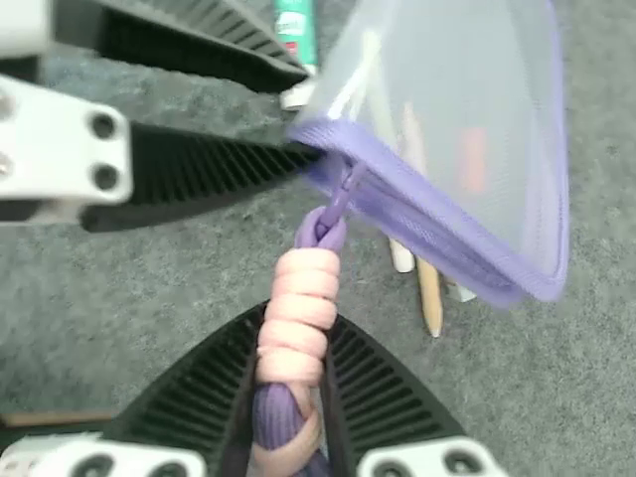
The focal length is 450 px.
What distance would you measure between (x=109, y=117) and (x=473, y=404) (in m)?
0.285

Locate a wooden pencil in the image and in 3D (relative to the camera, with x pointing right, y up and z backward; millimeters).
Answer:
(428,293), at (62, -34, -277)

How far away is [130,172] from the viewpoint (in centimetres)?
10.2

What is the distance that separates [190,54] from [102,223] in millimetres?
52

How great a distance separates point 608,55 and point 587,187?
0.294 feet

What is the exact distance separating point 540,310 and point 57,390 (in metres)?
0.298

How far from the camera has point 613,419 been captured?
332 millimetres

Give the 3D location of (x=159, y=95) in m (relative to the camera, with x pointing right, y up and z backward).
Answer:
(-0.089, 0.075, -0.237)

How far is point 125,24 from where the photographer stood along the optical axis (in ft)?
0.348

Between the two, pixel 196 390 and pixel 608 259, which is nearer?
pixel 196 390

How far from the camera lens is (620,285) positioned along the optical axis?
32.0 cm

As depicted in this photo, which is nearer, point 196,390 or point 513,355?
point 196,390

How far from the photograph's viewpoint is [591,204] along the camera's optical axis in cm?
30.8

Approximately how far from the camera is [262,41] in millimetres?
130

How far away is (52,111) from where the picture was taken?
0.271 ft

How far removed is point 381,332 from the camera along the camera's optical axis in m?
0.280

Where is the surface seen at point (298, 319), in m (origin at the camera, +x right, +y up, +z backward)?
(-0.007, -0.018, -0.102)

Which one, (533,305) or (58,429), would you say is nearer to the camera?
(58,429)
